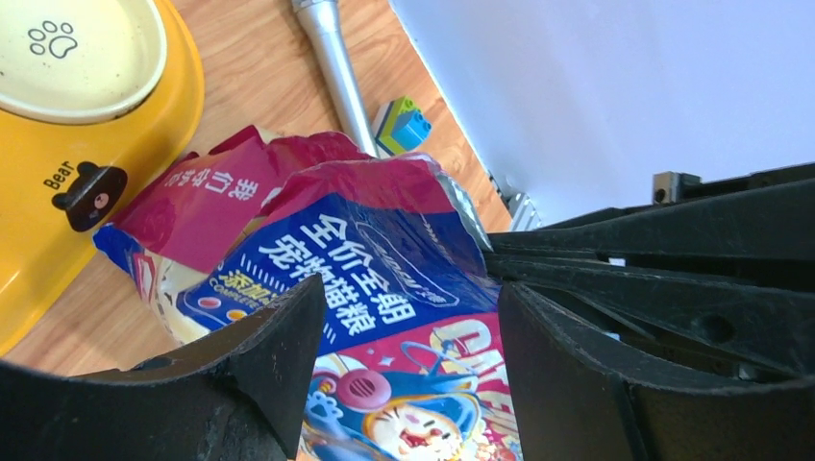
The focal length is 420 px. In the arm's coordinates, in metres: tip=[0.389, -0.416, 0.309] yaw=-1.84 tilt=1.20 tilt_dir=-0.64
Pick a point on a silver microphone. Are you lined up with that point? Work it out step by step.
Silver microphone: pixel (332, 45)
Where the gripper would land if lowered straight down: (350, 285)
Error right in the picture ≈ 0.113 m (measured parallel to the ground, though from here the point appears left of the landing spot)
Error up in the picture ≈ 0.265 m
Picture right, in the arm's axes = (cos(yaw), sin(yaw)) = (cos(-1.84), sin(-1.84)) = (-0.266, -0.964)
Picture up, in the arm's axes = (-sin(yaw), cos(yaw)) = (0.964, -0.266)
Move = error right × picture right + error up × picture up = 0.113 × (-0.266, -0.964) + 0.265 × (0.964, -0.266) = (0.225, -0.179) m
New position = tip + move = (0.389, -0.416) + (0.225, -0.179) = (0.614, -0.595) m
Length of the move = √(0.225² + (-0.179)²) = 0.288 m
Lined up (within 0.02 m)? 0.288 ≥ 0.02, so no
